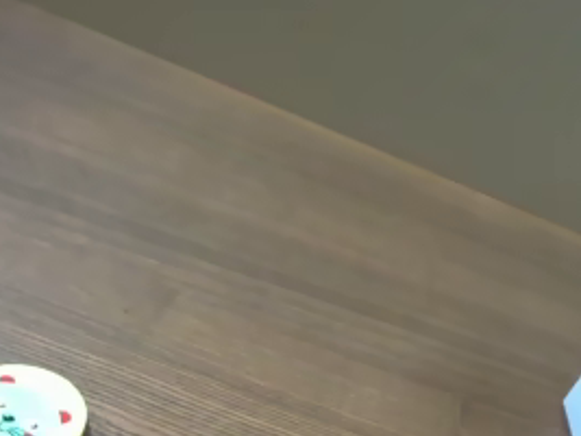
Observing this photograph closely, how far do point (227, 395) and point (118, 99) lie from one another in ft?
0.939

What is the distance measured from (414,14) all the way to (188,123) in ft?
0.655

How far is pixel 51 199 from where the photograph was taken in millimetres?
417

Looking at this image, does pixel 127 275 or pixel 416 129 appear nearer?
pixel 127 275

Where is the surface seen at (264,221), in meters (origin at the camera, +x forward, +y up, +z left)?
(0.467, -0.002, 0.015)

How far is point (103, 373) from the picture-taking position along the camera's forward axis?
323 millimetres

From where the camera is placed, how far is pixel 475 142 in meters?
0.605

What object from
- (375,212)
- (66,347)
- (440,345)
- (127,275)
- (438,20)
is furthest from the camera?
(438,20)

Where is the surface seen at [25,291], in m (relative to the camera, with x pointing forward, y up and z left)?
(0.352, -0.034, 0.122)

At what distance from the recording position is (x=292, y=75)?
616 mm

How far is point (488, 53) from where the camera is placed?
0.566 meters

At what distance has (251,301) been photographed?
39.5 centimetres

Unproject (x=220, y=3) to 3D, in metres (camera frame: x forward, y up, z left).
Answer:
(0.601, 0.177, 0.055)

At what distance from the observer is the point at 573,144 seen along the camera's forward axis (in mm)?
583

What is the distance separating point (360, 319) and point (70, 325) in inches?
6.18

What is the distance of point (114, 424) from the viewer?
302 millimetres

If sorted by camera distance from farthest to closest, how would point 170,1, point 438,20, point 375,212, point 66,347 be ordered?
point 170,1
point 438,20
point 375,212
point 66,347

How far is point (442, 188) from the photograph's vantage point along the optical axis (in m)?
0.599

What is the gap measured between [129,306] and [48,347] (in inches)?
1.87

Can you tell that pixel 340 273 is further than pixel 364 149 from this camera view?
No

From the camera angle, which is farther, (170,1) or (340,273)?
(170,1)

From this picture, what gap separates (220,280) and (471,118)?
29.8 cm

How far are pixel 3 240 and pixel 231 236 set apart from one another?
0.124 m
